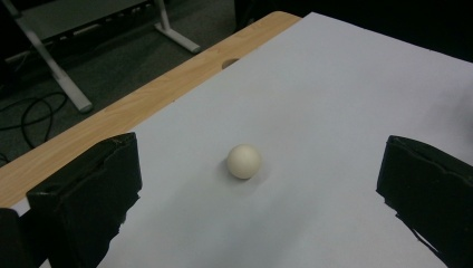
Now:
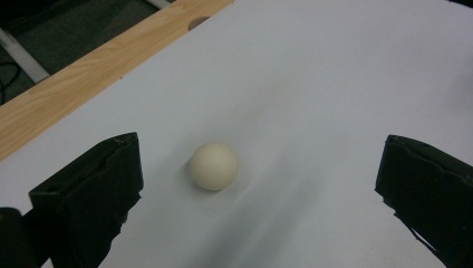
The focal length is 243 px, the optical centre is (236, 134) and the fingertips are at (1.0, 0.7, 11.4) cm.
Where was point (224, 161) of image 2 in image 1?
[251, 157]
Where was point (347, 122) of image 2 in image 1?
[351, 136]
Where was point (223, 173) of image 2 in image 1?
[250, 166]
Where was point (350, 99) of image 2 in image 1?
[354, 120]
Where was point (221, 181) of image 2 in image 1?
[249, 171]
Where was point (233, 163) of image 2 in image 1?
[258, 159]
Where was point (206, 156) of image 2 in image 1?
[239, 153]
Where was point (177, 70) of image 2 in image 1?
[215, 97]
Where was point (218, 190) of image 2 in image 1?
[246, 178]
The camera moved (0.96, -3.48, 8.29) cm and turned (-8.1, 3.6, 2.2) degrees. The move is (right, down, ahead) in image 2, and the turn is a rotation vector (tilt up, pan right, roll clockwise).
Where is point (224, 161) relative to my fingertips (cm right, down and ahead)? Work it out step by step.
In image 1: (251, 157)
Lens distortion: small
Corrected for the turn = (251, 157) rotated by (8.1, -3.6, -2.2) degrees = (236, 122)
Shift in y = 122 - 161 = -39 px
Pixels from centre = 122 - 134 = -12 px
Depth = (focal length × move down - pixels from centre × move ahead) / shift = (243 × (-3.48) - (-12) × 8.29) / (-39) = (-845.64 - (-99.48)) / (-39) = -746.16 / (-39) = 19.1 cm
Right of the camera = (x - centre x) × depth / focal length = (224 - 236) × 19.1 / 243 = -0.9 cm
Down from the camera = (y - centre y) × depth / focal length = (161 - 134) × 19.1 / 243 = 2.1 cm
Offset = (right, down, depth) - fingertips = (-0.9, 2.1, 19.1) - (1.0, 0.7, 11.4) = (-1.9, 1.4, 7.7) cm
If I closed now, would that point be between the fingertips? no
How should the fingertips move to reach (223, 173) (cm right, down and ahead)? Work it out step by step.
In image 1: (250, 166)
Lens distortion: small
Corrected for the turn = (250, 166) rotated by (8.1, -3.6, -2.2) degrees = (235, 131)
Shift in y = 131 - 173 = -42 px
Pixels from centre = 131 - 134 = -3 px
Depth = (focal length × move down - pixels from centre × move ahead) / shift = (243 × (-3.48) - (-3) × 8.29) / (-42) = (-845.64 - (-24.87)) / (-42) = -820.77 / (-42) = 19.5 cm
Right of the camera = (x - centre x) × depth / focal length = (223 - 236) × 19.5 / 243 = -1.0 cm
Down from the camera = (y - centre y) × depth / focal length = (173 - 134) × 19.5 / 243 = 3.1 cm
Offset = (right, down, depth) - fingertips = (-1.0, 3.1, 19.5) - (1.0, 0.7, 11.4) = (-2.0, 2.4, 8.1) cm
If I closed now, would that point be between the fingertips? no
